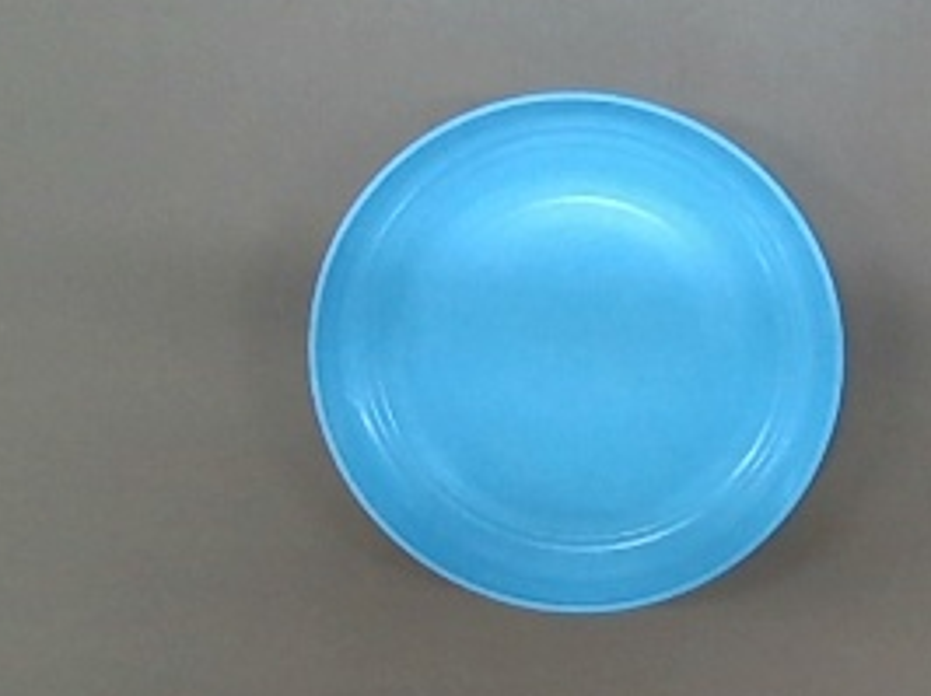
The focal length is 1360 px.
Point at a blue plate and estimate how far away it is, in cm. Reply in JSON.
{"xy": [572, 309], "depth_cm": 51.8}
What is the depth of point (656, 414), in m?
0.525
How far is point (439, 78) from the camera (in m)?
0.506
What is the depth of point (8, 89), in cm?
51.1
